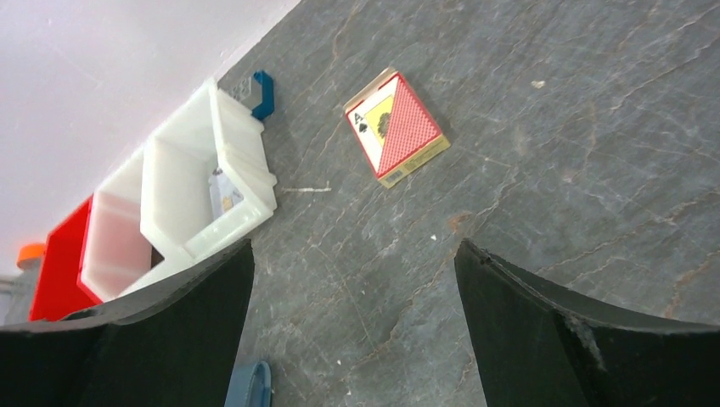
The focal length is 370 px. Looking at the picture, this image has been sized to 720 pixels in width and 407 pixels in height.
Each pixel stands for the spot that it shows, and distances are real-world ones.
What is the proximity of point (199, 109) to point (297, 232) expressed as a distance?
0.652 ft

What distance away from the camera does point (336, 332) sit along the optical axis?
29.8cm

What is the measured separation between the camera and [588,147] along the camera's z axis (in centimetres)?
24.6

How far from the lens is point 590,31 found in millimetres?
275

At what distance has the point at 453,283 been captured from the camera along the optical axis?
10.30 inches

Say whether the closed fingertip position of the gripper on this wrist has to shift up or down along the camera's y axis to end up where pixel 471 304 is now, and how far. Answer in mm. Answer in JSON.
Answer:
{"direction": "down", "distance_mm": 19}

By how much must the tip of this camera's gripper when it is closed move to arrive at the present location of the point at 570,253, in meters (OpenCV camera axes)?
(0.135, 0.014, 0.079)

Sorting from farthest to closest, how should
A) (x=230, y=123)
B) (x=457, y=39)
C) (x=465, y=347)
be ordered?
(x=230, y=123) > (x=457, y=39) > (x=465, y=347)

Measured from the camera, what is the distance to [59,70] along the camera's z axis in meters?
0.530

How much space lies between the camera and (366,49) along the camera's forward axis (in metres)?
0.412

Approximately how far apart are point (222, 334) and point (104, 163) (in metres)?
0.710

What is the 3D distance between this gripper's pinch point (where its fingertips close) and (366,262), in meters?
0.161

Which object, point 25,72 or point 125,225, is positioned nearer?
point 125,225

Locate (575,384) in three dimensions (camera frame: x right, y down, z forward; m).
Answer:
(0.041, 0.034, 0.068)

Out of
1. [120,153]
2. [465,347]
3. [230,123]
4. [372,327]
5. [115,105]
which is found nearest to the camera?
[465,347]

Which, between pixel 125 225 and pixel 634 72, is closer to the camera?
pixel 634 72

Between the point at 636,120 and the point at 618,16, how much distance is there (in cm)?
9.1

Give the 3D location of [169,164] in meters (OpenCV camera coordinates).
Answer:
(-0.228, -0.048, 0.441)

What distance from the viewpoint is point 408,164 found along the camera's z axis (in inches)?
12.05

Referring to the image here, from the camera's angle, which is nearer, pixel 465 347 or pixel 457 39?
pixel 465 347

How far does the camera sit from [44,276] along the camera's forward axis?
48.5 centimetres

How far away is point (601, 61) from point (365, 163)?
0.200 m

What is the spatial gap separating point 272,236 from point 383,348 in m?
0.169

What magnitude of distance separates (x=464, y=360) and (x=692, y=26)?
0.265 metres

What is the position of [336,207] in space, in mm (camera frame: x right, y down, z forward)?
(-20, 2, 349)

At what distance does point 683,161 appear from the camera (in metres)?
0.214

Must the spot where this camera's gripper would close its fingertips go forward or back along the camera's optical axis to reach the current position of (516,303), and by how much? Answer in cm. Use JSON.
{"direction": "back", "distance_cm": 5.7}
